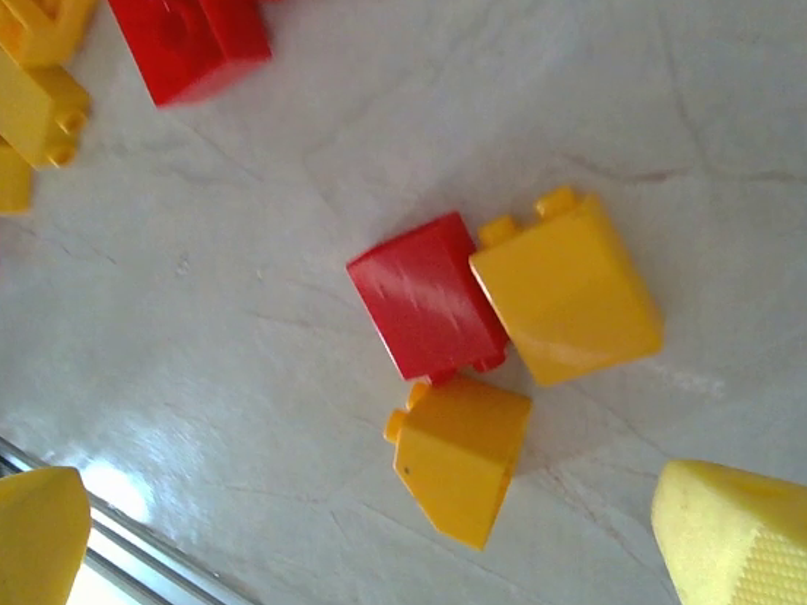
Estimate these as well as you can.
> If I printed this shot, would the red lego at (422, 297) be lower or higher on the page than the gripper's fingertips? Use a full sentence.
In the shot, the red lego at (422, 297) appears higher than the gripper's fingertips.
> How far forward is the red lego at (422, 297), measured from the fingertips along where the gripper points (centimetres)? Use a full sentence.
The red lego at (422, 297) lies ahead of the gripper tips, along the gripper axis, by 6.8 cm.
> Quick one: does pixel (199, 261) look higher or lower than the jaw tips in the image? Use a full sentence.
Pixel (199, 261) is higher in the image.
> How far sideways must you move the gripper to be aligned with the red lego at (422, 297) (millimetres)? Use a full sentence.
Laterally, the red lego at (422, 297) lies away from the gripper tips by 15 mm right.
